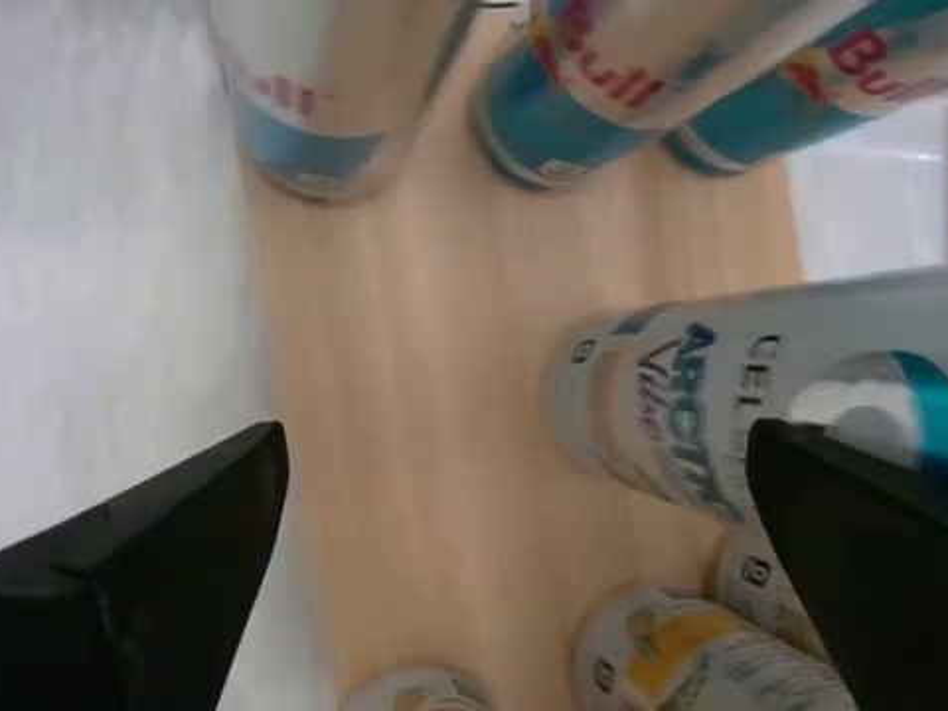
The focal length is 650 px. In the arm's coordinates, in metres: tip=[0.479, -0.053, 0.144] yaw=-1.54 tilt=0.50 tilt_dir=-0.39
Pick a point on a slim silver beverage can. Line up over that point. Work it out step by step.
Slim silver beverage can: at (927, 358)
Spot straight below the gripper: (422, 441)
Error right in the picture ≈ 0.050 m
Error up in the picture ≈ 0.016 m
Picture right, in the arm's axes = (cos(yaw), sin(yaw)) = (cos(-1.54), sin(-1.54)) = (0.031, -1.000)
Picture up, in the arm's axes = (-sin(yaw), cos(yaw)) = (1.000, 0.031)
Move = error right × picture right + error up × picture up = 0.050 × (0.031, -1.000) + 0.016 × (1.000, 0.031) = (0.018, -0.050) m
New position = tip + move = (0.479, -0.053) + (0.018, -0.050) = (0.497, -0.103) m
Distance to move = √(0.018² + (-0.050)²) = 0.053 m
Lined up before the move (within 0.02 m)? 0.053 ≥ 0.02, so no
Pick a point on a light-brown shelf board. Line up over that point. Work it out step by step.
Light-brown shelf board: at (435, 279)
Spot straight below the gripper: (422, 441)
Error right in the picture ≈ 0.004 m
Error up in the picture ≈ 0.052 m
Picture right, in the arm's axes = (cos(yaw), sin(yaw)) = (cos(-1.54), sin(-1.54)) = (0.031, -1.000)
Picture up, in the arm's axes = (-sin(yaw), cos(yaw)) = (1.000, 0.031)
Move = error right × picture right + error up × picture up = 0.004 × (0.031, -1.000) + 0.052 × (1.000, 0.031) = (0.052, -0.002) m
New position = tip + move = (0.479, -0.053) + (0.052, -0.002) = (0.531, -0.055) m
Distance to move = √(0.052² + (-0.002)²) = 0.052 m
Lined up before the move (within 0.02 m)? 0.052 ≥ 0.02, so no
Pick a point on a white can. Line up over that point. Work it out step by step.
White can: at (668, 652)
Spot straight below the gripper: (422, 441)
Error right in the picture ≈ 0.065 m
Error up in the picture ≈ -0.058 m
Picture right, in the arm's axes = (cos(yaw), sin(yaw)) = (cos(-1.54), sin(-1.54)) = (0.031, -1.000)
Picture up, in the arm's axes = (-sin(yaw), cos(yaw)) = (1.000, 0.031)
Move = error right × picture right + error up × picture up = 0.065 × (0.031, -1.000) + (-0.058) × (1.000, 0.031) = (-0.056, -0.067) m
New position = tip + move = (0.479, -0.053) + (-0.056, -0.067) = (0.423, -0.120) m
Distance to move = √((-0.056)² + (-0.067)²) = 0.087 m
Lined up before the move (within 0.02 m)? 0.087 ≥ 0.02, so no
